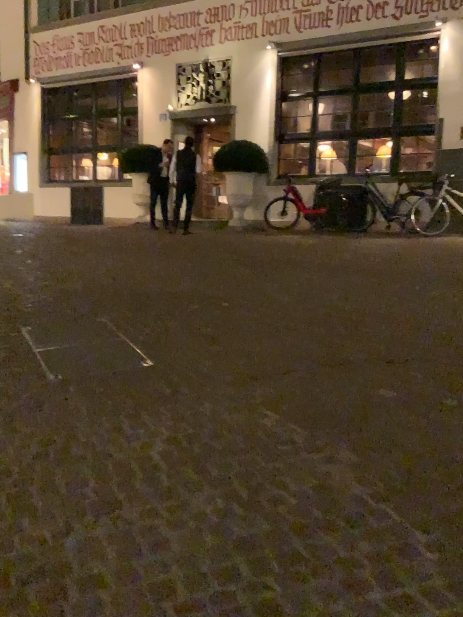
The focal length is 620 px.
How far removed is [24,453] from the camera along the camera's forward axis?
280 centimetres

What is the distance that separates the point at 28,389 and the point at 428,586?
2.44 meters

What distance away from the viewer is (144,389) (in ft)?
11.7

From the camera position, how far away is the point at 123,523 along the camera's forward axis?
89.7 inches

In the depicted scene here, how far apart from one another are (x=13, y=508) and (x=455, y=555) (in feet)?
5.28

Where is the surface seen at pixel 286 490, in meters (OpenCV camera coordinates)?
(0.22, 0.74, 2.50)

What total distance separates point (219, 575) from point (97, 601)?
0.39 meters

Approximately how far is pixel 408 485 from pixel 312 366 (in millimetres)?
1497

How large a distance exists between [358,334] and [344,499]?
7.64 feet

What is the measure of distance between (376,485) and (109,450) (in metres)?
1.19

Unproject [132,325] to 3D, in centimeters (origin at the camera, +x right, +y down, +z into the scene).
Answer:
(-78, 14, 489)

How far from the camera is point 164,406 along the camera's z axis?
10.9ft

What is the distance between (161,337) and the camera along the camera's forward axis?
4591 millimetres

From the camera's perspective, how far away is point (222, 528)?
2.25 m

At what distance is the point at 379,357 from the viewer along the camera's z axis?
4139 millimetres

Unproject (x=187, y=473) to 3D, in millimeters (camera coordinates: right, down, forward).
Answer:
(-185, 700, 2631)

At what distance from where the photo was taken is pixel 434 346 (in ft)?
14.2

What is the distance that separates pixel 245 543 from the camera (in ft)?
7.12
